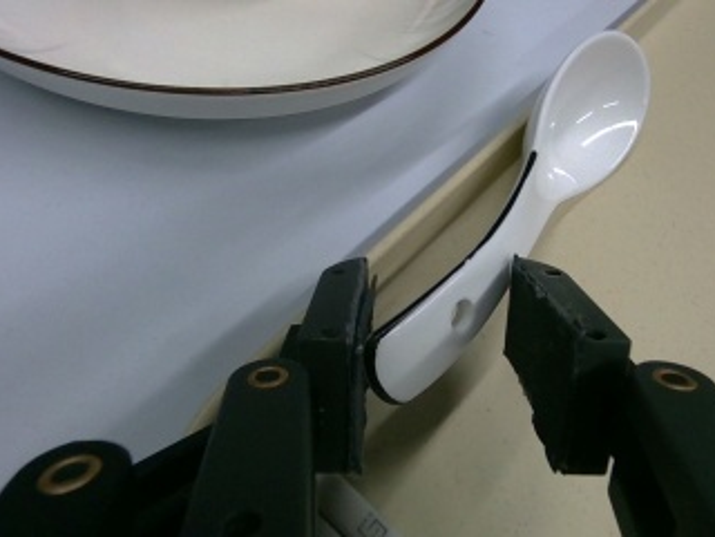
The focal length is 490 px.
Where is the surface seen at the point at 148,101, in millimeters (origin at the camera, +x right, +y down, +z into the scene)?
(-47, -38, 113)

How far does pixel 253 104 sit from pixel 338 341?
70 mm

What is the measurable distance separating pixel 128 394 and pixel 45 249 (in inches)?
1.75

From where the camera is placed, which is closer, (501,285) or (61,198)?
(501,285)

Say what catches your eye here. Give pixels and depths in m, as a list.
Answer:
- white spoon [537, 213]: 0.113 m

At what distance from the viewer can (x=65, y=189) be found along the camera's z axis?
0.134m

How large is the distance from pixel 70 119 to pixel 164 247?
0.161 feet

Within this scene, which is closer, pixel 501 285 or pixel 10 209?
pixel 501 285

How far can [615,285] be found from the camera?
0.139 metres

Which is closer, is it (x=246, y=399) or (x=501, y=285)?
(x=246, y=399)

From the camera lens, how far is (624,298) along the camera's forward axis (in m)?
0.137

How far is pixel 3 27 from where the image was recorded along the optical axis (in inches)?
5.47

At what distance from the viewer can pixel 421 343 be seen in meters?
0.085

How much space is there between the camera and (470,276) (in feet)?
0.300

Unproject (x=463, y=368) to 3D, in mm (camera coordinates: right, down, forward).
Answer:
(27, 25, 121)

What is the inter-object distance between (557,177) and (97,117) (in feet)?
0.428

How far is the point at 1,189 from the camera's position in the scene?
131 millimetres

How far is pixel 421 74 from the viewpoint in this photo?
174 millimetres
